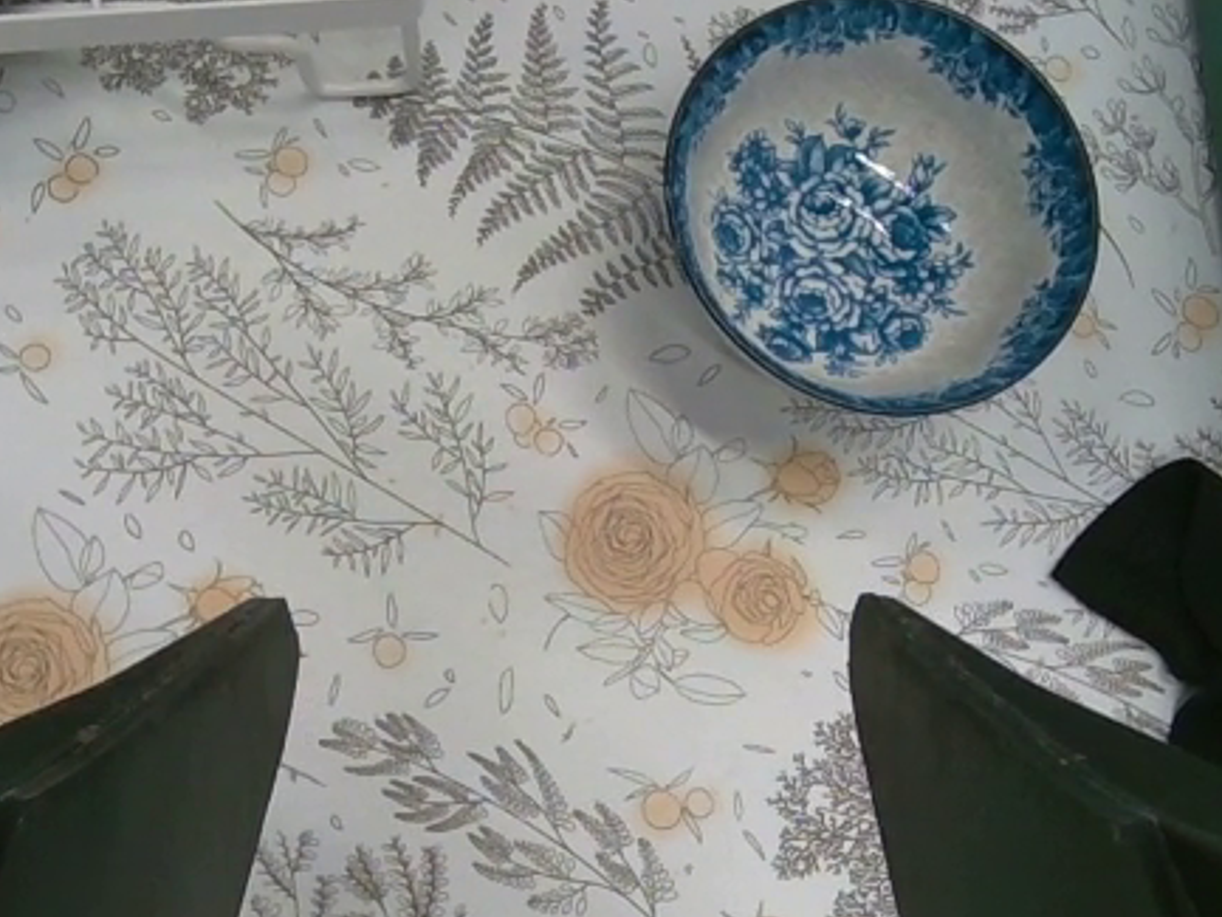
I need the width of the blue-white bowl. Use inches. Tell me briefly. 4.6 inches, roughly.
